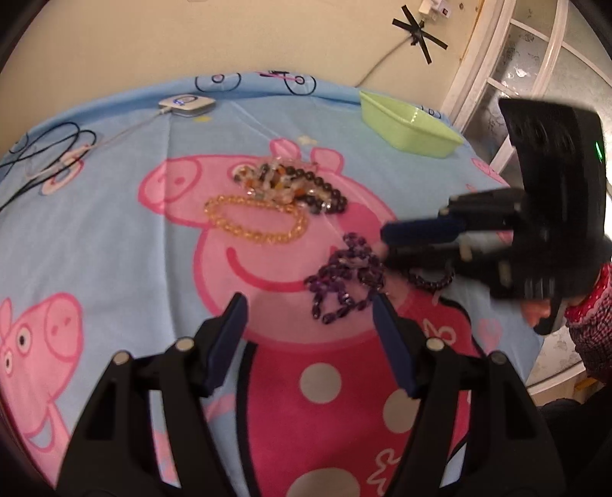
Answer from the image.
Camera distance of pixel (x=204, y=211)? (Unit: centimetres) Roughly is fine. 17 centimeters
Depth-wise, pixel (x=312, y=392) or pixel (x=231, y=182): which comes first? pixel (x=312, y=392)
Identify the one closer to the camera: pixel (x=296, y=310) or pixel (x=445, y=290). pixel (x=296, y=310)
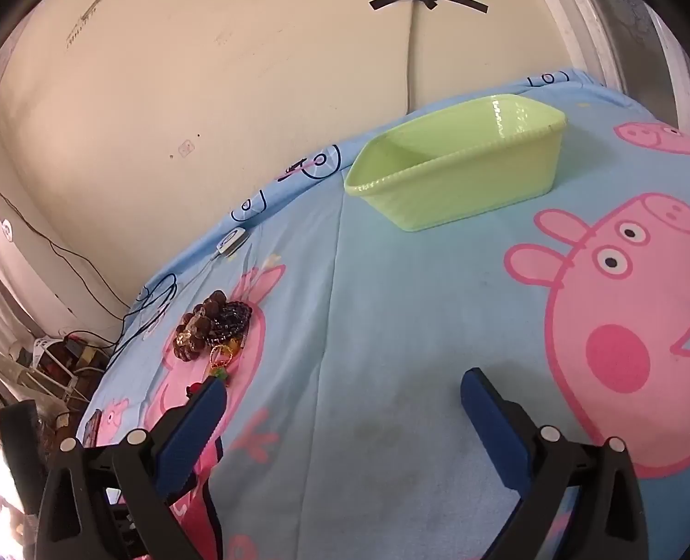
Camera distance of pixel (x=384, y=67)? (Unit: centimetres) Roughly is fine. 35 centimeters
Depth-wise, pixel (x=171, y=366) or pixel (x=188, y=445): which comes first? pixel (x=188, y=445)
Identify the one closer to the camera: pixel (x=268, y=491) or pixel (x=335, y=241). pixel (x=268, y=491)
